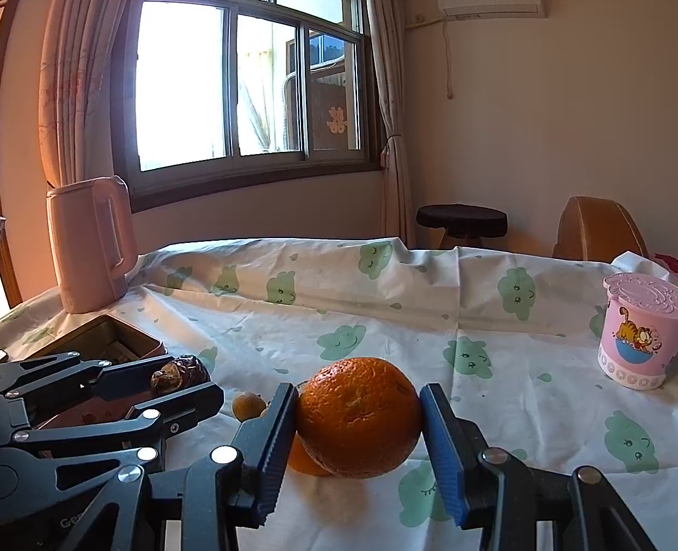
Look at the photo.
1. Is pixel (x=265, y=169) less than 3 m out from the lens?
Yes
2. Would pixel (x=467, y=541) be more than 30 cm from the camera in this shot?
No
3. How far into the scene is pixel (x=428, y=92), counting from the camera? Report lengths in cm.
222.5 cm
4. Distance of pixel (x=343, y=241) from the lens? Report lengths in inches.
17.6 in
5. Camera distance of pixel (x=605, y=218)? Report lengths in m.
0.948 m
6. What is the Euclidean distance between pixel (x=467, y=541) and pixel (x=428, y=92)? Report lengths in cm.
270.0 cm
